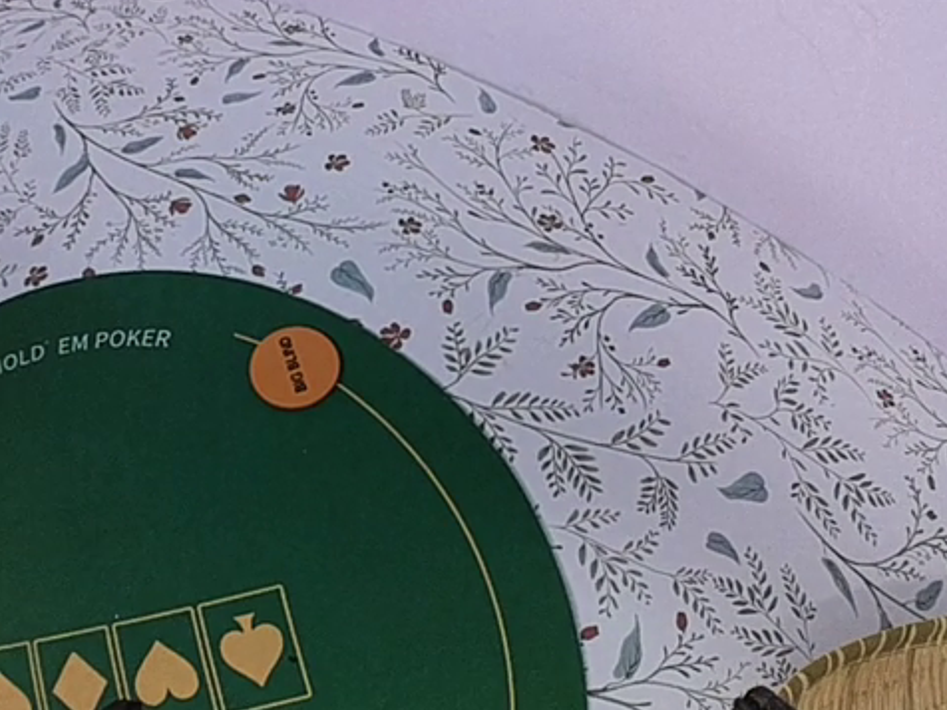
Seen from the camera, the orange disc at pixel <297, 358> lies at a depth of 35.9 centimetres.
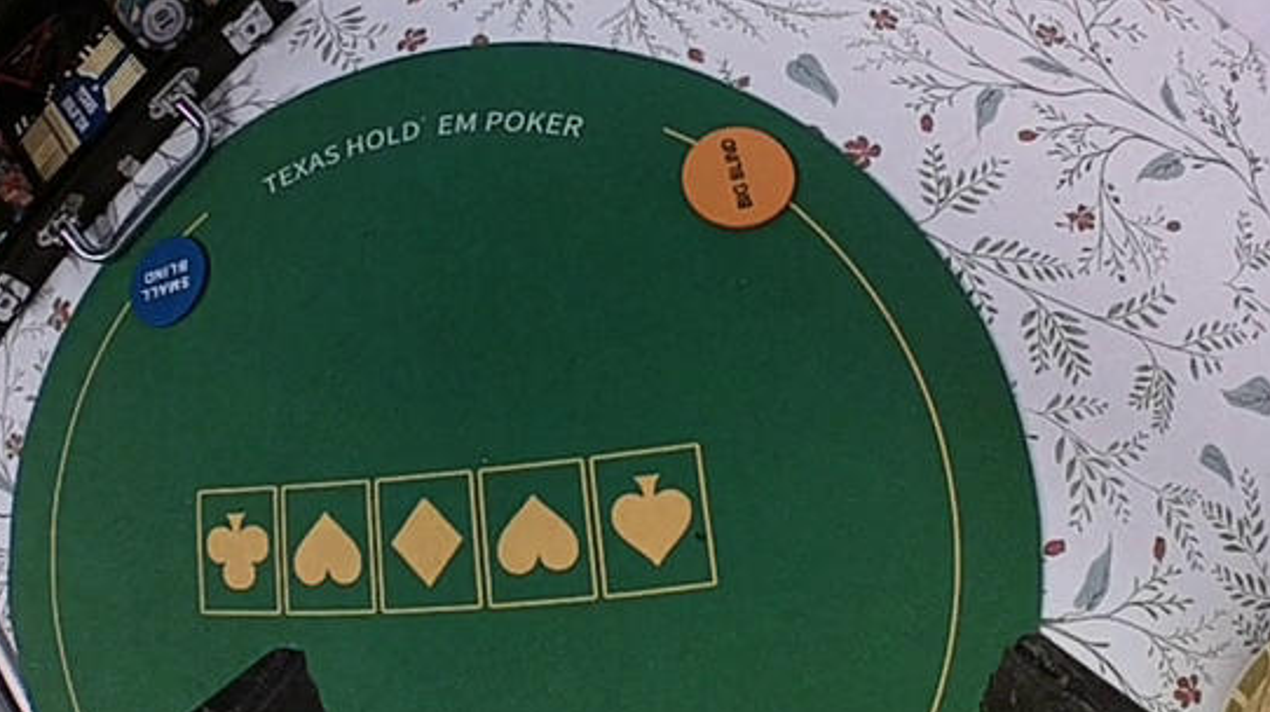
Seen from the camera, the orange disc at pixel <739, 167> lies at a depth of 34.3 centimetres.
